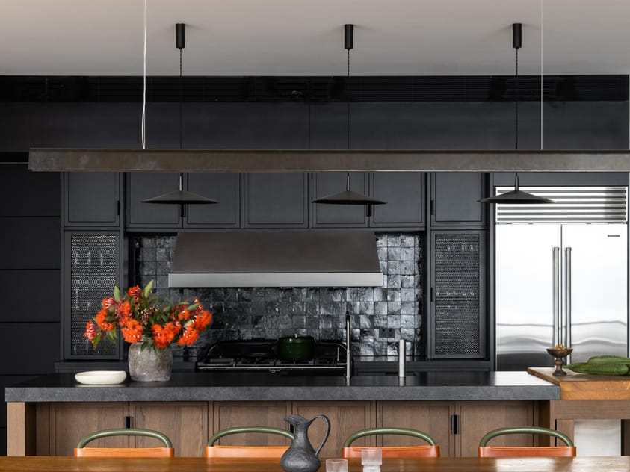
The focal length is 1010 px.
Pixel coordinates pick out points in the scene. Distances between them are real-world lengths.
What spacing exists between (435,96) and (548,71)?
765 millimetres

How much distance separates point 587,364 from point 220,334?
312 centimetres

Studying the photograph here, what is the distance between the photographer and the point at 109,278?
23.8ft

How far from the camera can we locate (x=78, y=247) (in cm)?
729

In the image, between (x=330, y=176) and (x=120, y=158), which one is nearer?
(x=120, y=158)

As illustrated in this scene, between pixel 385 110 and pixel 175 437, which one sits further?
pixel 385 110

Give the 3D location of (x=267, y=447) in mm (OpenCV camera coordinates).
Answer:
(-188, 850, 4015)

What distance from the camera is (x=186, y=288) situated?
23.9 feet

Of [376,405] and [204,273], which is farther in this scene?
[204,273]

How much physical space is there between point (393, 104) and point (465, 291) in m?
1.37

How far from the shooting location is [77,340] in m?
7.21

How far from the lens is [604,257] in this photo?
6726mm

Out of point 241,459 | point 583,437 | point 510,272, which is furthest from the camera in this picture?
point 510,272

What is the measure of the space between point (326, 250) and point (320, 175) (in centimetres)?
51

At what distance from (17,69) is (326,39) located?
2.18 m

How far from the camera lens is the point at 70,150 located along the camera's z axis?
4374 millimetres

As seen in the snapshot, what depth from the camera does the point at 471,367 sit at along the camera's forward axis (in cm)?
689

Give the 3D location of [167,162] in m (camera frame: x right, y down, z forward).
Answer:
(-0.62, -0.30, 4.34)

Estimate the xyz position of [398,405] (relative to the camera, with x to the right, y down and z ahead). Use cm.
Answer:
(44, 89, 522)

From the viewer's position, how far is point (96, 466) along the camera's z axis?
3.61m

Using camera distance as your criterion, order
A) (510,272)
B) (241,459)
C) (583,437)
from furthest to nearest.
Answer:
(510,272), (583,437), (241,459)

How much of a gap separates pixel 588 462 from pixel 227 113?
13.0 ft

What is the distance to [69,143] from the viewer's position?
700 centimetres
